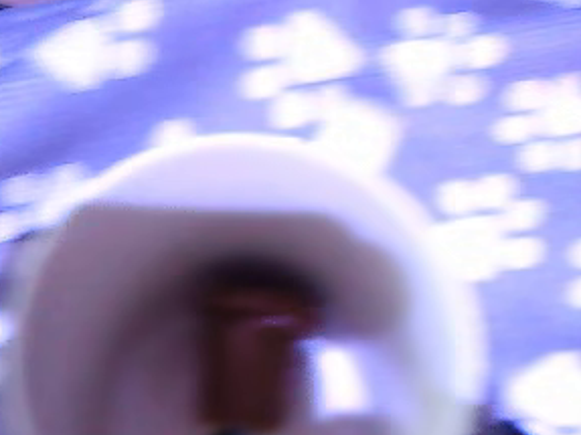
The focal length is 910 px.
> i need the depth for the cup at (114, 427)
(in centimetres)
20.9 centimetres
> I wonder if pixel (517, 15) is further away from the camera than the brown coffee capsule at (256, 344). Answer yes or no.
Yes
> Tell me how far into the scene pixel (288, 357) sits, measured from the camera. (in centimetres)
21.8 centimetres
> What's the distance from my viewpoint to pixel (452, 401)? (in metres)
0.161 metres
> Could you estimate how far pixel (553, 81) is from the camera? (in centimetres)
27.2 centimetres
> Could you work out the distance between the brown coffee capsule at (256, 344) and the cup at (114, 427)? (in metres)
0.037 metres
